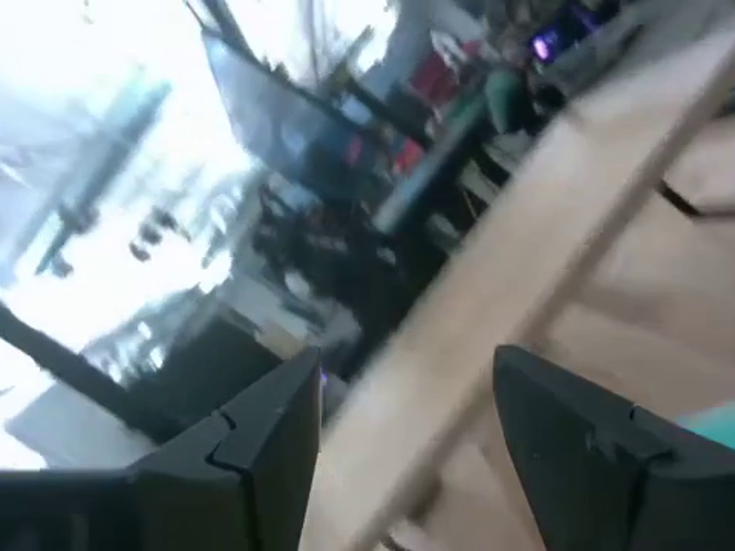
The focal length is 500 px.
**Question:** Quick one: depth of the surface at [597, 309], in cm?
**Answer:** 47.3 cm.

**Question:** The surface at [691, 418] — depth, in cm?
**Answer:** 30.6 cm.

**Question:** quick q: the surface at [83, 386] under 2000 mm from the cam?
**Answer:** Yes.

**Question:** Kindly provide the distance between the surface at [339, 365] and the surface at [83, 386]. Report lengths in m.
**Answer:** 0.526 m.

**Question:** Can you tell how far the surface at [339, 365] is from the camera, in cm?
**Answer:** 111.5 cm.

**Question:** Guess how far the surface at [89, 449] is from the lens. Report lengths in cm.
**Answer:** 381.5 cm.

